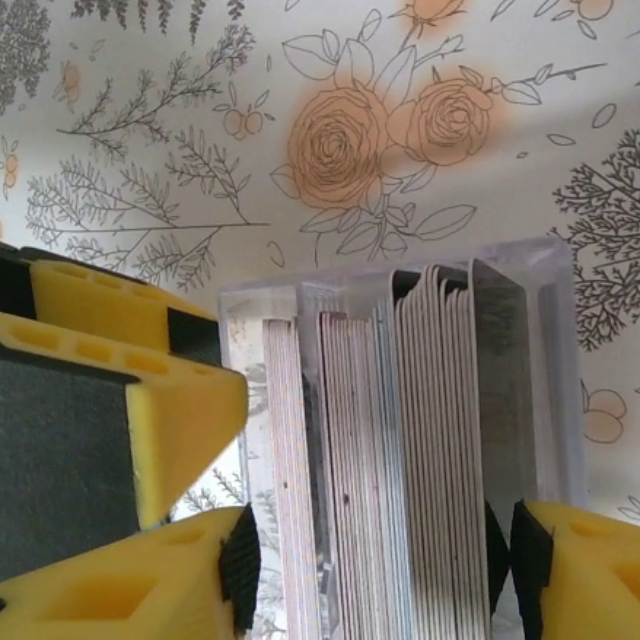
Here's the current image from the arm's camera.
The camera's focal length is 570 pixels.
The gripper-frame move from the fingertips to the credit cards at [397, 446] is 0 cm right, 0 cm up and 2 cm forward.
